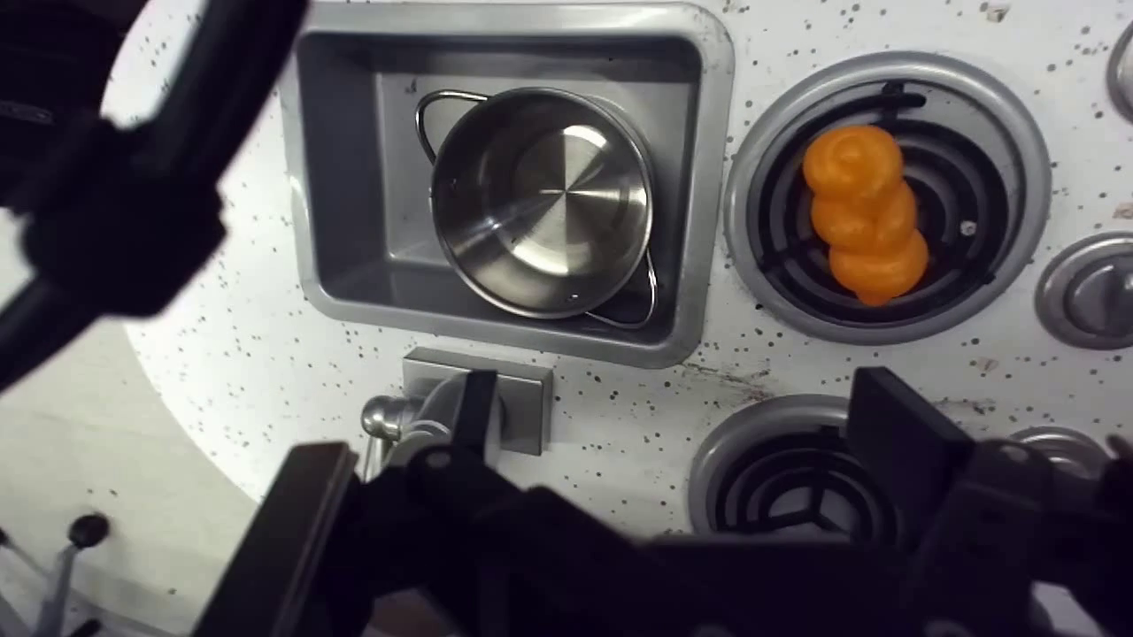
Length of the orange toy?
Probably 7.8 cm.
